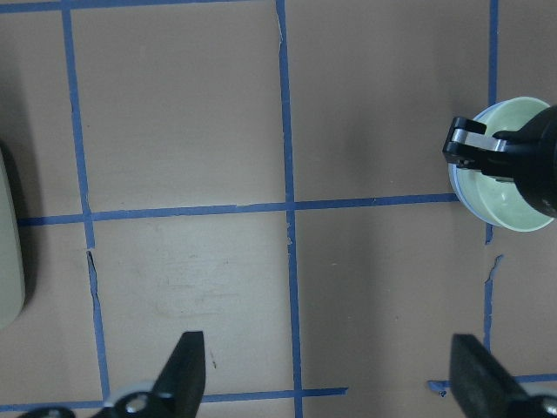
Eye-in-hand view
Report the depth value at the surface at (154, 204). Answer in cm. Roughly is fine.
48 cm
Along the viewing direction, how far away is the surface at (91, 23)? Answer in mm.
453 mm
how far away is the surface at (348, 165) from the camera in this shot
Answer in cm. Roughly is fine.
48 cm
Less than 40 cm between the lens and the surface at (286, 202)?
Nope
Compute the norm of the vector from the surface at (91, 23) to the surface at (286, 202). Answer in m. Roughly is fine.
0.30 m
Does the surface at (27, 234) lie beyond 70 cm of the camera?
Nope
